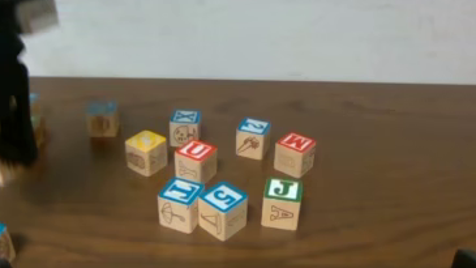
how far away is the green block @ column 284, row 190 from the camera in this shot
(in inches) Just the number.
13.9

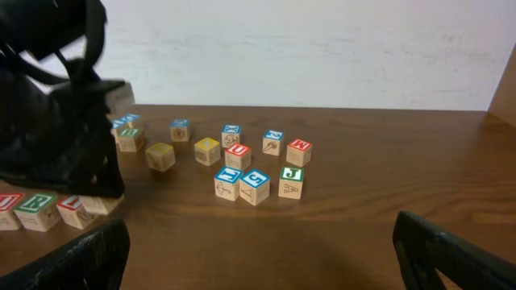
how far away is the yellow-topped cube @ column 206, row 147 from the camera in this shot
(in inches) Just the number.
15.9

